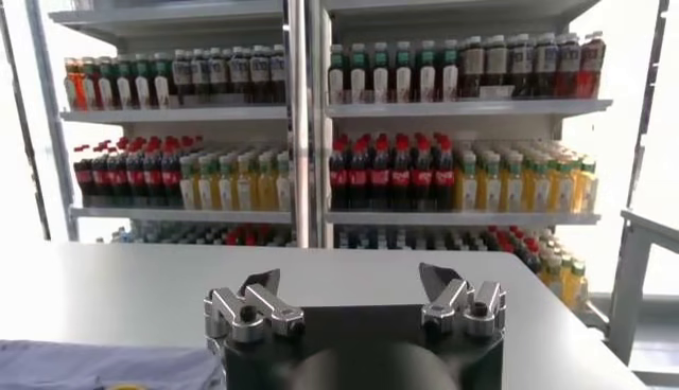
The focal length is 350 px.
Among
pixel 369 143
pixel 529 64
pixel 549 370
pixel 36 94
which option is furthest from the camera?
pixel 36 94

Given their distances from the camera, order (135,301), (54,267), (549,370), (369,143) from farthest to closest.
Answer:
(369,143) → (54,267) → (135,301) → (549,370)

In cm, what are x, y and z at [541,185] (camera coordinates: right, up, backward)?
(62.6, 4.2, -110.4)

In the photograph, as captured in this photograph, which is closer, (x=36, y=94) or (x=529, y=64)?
(x=529, y=64)

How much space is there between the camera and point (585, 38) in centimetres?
105.3

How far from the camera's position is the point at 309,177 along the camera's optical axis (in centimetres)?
111.4

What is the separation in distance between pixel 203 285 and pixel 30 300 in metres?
0.251

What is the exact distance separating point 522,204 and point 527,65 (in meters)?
0.434

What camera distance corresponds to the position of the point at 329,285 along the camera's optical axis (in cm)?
55.0

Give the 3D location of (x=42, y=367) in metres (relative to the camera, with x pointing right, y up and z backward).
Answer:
(-0.329, -0.184, -0.383)

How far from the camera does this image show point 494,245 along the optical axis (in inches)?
48.37

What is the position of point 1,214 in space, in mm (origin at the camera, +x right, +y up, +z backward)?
(-2107, -95, -2156)

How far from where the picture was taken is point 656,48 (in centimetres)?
90.5

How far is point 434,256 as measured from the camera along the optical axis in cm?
64.7

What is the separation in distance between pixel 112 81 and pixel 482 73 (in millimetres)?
1286

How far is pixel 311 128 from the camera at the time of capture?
1129mm

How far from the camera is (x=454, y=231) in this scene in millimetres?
1387

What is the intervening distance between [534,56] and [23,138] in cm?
170.7

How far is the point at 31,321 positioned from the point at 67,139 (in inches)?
76.99

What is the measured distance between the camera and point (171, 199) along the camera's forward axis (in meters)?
1.301

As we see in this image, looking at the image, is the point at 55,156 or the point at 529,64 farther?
the point at 55,156

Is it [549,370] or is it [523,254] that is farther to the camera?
[523,254]

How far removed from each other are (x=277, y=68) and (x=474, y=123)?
31.83 inches
